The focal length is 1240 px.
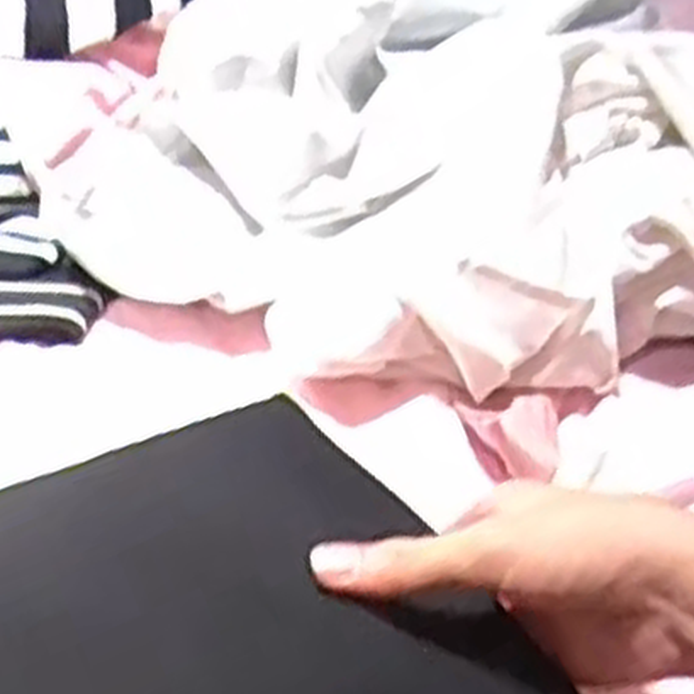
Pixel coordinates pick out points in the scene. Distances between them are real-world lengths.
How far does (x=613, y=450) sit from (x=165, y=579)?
249mm

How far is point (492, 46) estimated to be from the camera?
2.505ft

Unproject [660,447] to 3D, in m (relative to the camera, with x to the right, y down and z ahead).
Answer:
(0.153, 0.049, 0.606)

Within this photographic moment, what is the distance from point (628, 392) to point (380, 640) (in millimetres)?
265

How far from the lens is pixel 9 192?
2.337 feet

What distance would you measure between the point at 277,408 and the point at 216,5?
318 mm

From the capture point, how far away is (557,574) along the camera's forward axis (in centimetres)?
41.2

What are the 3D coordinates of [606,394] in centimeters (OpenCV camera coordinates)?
(13.3, 2.5, 63.9)

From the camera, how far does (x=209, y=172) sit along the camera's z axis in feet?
2.306

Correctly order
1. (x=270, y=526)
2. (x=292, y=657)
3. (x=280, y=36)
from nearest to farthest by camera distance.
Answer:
(x=292, y=657)
(x=270, y=526)
(x=280, y=36)

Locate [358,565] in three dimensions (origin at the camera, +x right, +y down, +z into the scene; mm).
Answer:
(4, 77, 432)

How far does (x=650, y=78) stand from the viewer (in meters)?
0.705

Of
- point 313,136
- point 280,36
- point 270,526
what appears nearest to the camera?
point 270,526

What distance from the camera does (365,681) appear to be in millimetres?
411

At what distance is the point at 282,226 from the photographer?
684 mm

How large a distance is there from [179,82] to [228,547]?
0.360 m

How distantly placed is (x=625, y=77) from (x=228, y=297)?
25.9 centimetres

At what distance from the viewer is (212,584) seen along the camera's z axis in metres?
0.450

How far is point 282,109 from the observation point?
2.235 ft

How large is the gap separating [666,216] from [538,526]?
0.275 m

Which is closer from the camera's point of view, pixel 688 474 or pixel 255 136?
pixel 688 474

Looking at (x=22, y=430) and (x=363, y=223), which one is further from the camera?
(x=363, y=223)
